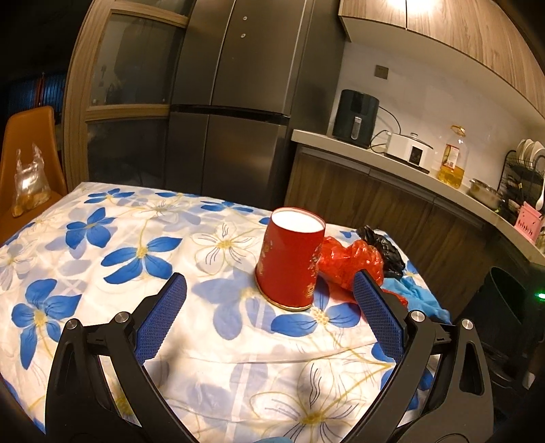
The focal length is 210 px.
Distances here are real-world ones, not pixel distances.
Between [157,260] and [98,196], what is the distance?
0.807 feet

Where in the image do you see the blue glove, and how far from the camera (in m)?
[419, 296], 0.224 m

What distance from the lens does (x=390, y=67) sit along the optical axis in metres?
0.891

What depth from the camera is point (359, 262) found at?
19.5cm

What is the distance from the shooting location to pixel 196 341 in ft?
0.464

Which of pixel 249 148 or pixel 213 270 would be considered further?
pixel 249 148

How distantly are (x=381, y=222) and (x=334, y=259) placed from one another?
2.181 feet

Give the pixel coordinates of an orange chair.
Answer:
(27, 153)

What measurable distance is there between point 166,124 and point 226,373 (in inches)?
50.36

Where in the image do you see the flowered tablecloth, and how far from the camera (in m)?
(102, 245), 0.199 m

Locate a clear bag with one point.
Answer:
(29, 180)

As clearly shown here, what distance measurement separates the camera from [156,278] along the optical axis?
0.188m

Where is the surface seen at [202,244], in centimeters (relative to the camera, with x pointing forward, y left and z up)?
(26.2, 8.9, -3.5)

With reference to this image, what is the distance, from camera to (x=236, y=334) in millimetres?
158

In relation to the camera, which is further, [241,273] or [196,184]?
[196,184]

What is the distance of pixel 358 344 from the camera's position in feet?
0.528

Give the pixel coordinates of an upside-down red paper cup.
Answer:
(290,258)

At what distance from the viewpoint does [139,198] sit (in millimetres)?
339

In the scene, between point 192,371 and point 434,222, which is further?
point 434,222

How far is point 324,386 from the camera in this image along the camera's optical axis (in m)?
0.121

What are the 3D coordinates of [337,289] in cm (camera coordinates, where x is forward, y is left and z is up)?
(23.4, -8.2, -8.8)

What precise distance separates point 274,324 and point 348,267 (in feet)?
0.305
